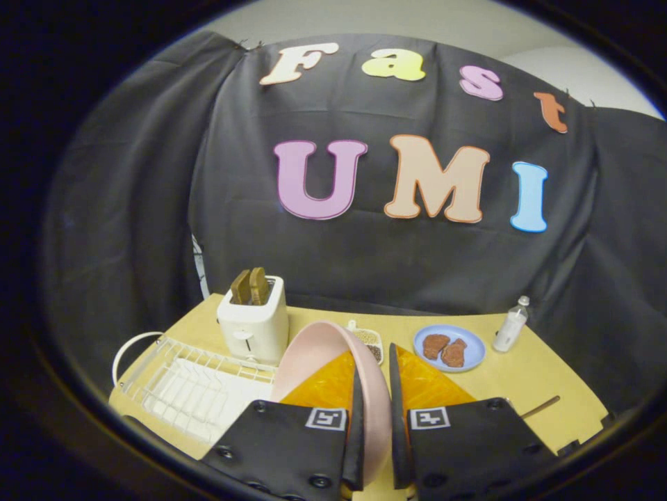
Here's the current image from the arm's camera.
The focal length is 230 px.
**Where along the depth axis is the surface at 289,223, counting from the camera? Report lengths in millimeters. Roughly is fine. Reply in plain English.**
It's roughly 805 millimetres from the lens.

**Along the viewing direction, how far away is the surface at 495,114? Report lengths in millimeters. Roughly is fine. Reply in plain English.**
Close to 550 millimetres.

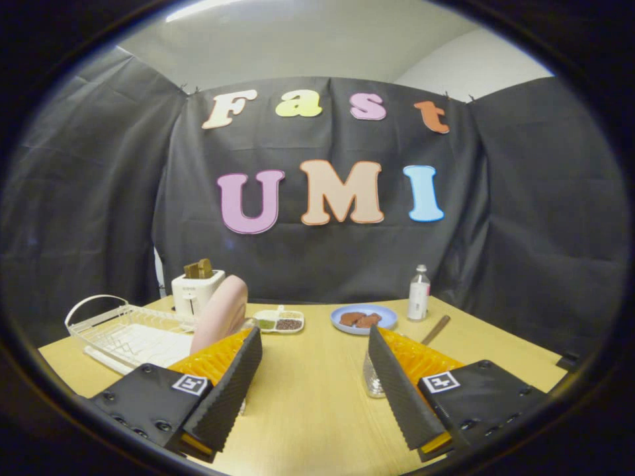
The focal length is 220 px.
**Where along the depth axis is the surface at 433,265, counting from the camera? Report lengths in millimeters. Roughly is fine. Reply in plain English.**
It's roughly 864 millimetres from the lens.

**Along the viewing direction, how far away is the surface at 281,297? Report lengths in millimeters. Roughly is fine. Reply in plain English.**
Close to 935 millimetres.

